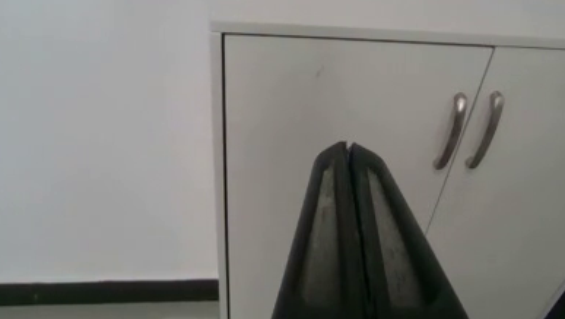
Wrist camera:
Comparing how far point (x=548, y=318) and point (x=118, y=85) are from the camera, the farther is point (x=548, y=318).
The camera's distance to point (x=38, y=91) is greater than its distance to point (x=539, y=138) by 0.254 m.
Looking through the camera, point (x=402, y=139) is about 0.513 m away.
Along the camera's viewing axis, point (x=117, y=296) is 1.104 m out.
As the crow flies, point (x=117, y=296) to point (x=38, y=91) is 0.530 m.
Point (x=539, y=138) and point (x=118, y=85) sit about 0.624 m from each other.
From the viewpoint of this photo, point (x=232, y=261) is 0.600 m away.
